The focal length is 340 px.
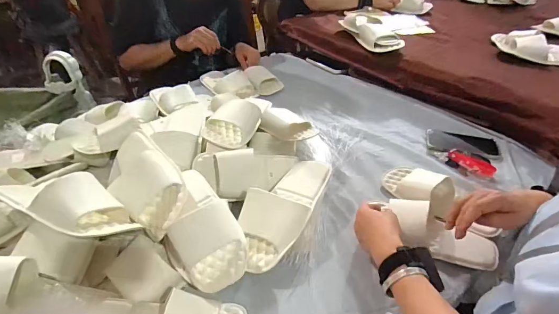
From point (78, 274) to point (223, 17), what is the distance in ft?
3.030

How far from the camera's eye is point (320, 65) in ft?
3.817

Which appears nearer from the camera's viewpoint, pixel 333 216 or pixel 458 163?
pixel 333 216

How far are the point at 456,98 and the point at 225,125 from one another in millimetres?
599

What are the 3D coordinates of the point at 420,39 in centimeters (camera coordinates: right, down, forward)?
(45.6, -37.9, 108.7)

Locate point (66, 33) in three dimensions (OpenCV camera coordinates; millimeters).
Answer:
(-1258, -727, 2040)

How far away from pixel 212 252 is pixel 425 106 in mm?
710

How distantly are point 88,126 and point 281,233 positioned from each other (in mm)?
501

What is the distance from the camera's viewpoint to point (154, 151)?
0.610 m

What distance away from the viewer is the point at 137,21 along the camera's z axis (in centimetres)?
111.4

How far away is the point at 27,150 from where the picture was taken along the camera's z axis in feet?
2.414

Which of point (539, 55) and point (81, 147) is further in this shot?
point (539, 55)

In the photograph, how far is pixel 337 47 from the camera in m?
1.142

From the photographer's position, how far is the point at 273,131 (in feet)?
2.436

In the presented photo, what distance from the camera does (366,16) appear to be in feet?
3.575

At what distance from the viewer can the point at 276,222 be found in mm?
587

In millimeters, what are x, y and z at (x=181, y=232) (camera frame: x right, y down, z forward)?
(-148, 114, 511)

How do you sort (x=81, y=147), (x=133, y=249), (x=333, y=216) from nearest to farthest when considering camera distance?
(x=133, y=249)
(x=333, y=216)
(x=81, y=147)

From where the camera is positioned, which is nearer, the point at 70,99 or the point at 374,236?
the point at 374,236

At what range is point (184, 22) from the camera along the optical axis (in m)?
1.129

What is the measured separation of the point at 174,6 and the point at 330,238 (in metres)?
0.903

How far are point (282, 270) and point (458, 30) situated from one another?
3.213ft

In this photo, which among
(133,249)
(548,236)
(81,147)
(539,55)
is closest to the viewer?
(548,236)
